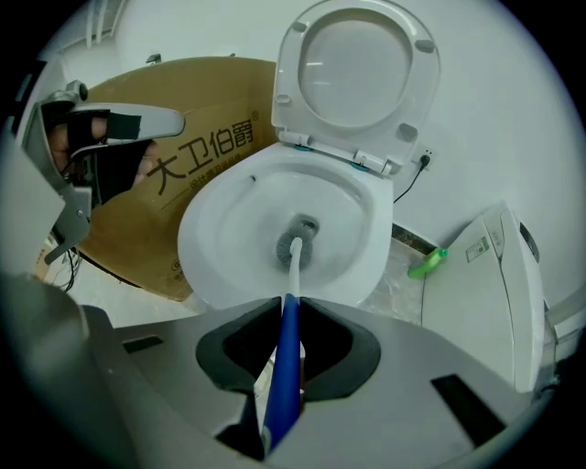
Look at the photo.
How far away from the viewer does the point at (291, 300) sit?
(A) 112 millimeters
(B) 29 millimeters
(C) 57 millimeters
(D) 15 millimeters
(A) 112 millimeters
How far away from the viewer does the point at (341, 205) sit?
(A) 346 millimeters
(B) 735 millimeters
(A) 346 millimeters
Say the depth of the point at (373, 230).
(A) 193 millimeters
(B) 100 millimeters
(A) 193 millimeters
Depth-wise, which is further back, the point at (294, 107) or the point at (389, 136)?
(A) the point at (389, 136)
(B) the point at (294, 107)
(B) the point at (294, 107)
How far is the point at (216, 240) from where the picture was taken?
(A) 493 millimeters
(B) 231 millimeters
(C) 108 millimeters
(B) 231 millimeters
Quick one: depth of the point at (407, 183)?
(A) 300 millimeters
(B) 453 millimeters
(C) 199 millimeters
(B) 453 millimeters
